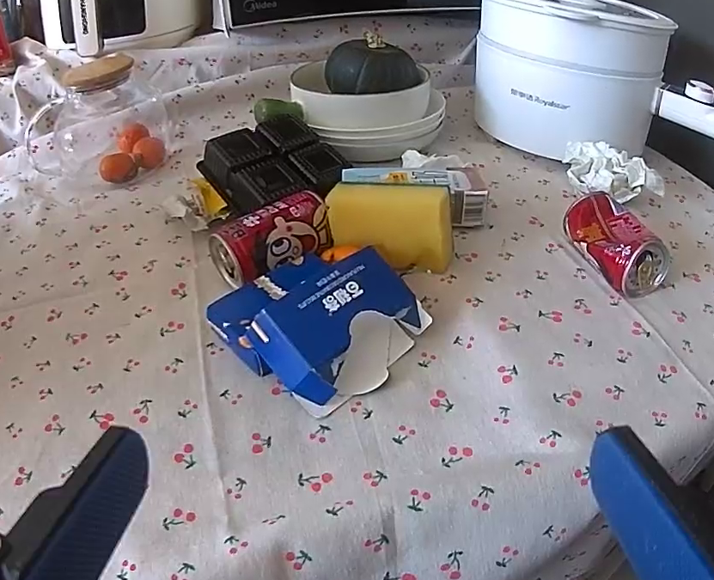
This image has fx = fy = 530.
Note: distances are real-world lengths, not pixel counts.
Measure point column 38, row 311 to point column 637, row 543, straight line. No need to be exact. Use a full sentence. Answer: The distance of point column 38, row 311 from point column 637, row 543 is about 430 millimetres.
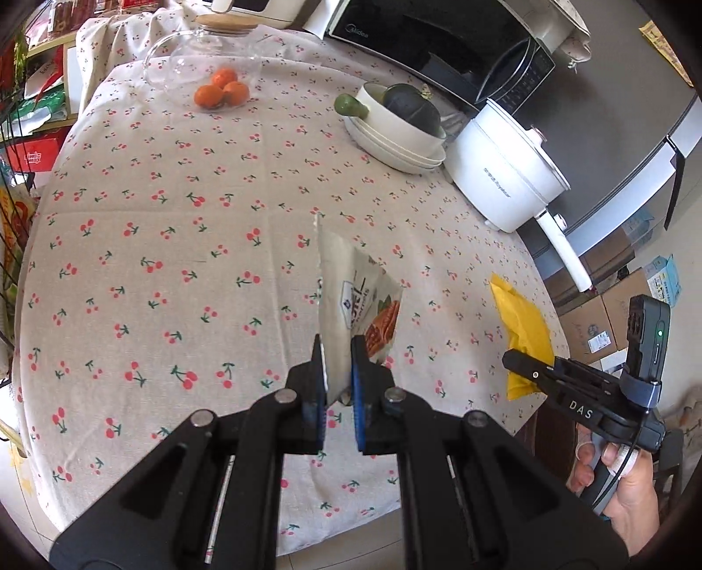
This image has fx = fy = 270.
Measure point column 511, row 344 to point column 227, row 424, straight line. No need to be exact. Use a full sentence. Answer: The distance of point column 511, row 344 from point column 227, row 424 is about 238 millimetres.
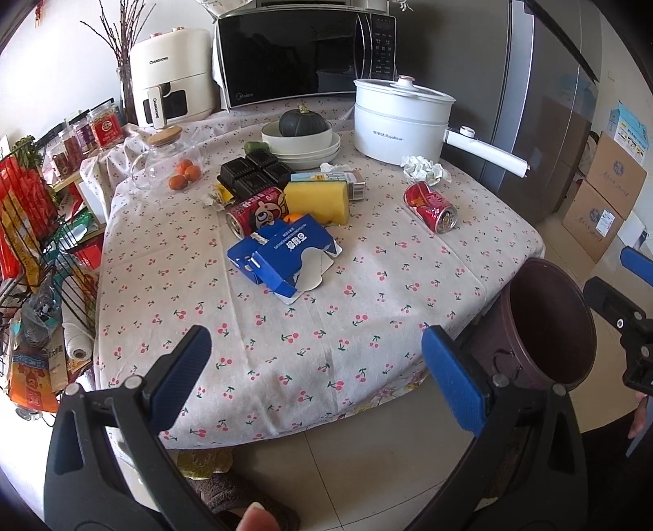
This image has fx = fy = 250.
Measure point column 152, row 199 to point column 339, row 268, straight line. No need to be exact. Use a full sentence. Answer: The distance of point column 152, row 199 from point column 339, row 268 is about 437 millimetres.
